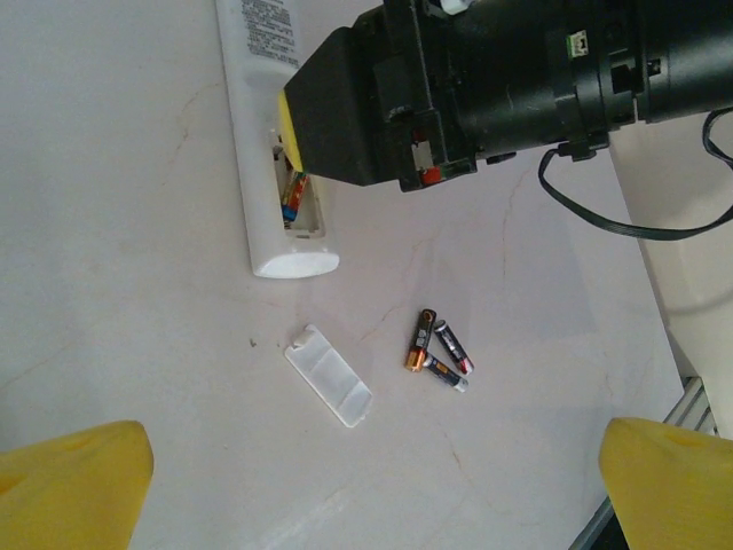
[request] Is the white bay cover seen at column 329, row 376 thinner than 1cm in width? Yes or no?
[reply] no
[request] Toward the white remote control seen at column 266, row 138, how far does the white bay cover seen at column 329, row 376 need to go in each camera direction: left/right, up/down, forward/back?
[reply] left by 3.2cm, up by 12.9cm, back by 1.5cm
